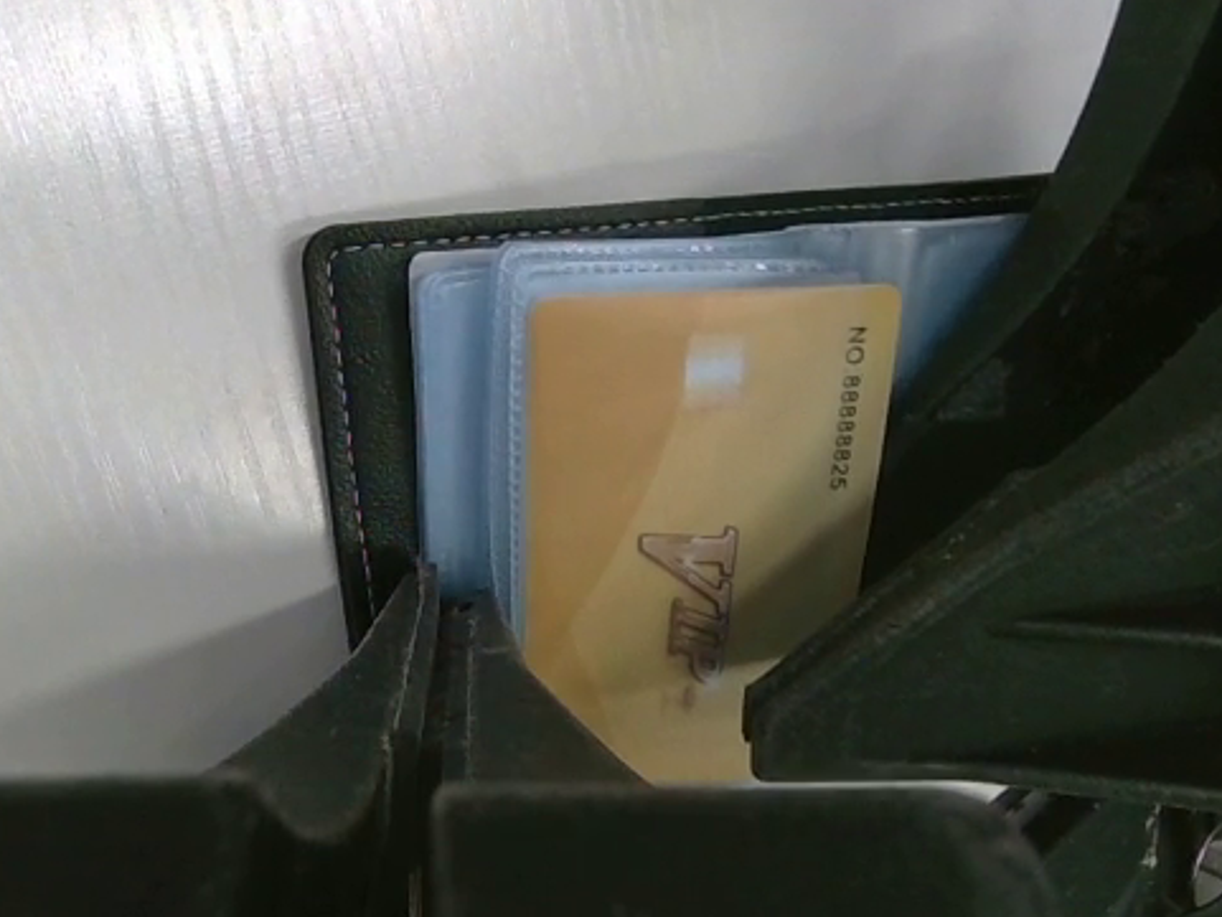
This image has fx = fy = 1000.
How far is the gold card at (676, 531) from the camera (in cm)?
15.4
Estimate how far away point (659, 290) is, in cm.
13.5
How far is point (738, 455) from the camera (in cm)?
14.2
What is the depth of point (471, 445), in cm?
14.1
